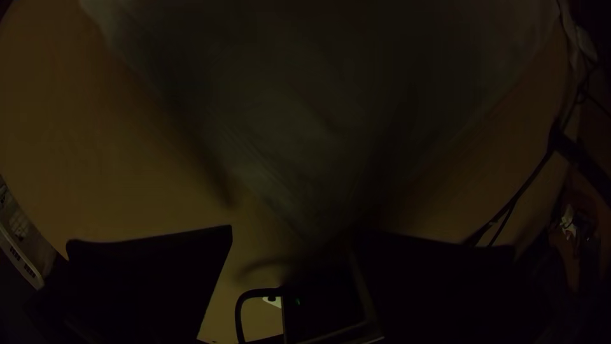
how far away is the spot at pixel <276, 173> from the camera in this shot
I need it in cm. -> Looks like 11 centimeters.
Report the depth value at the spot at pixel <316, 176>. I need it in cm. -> Approximately 12 centimeters.
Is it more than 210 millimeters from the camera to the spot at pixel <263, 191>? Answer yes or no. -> no
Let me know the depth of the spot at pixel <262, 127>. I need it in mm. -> Close to 99 millimeters.
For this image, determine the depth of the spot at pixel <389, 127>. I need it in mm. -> The spot at pixel <389, 127> sits about 104 millimeters away.
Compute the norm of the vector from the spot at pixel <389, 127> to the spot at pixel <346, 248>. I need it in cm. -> About 9 centimeters apart.
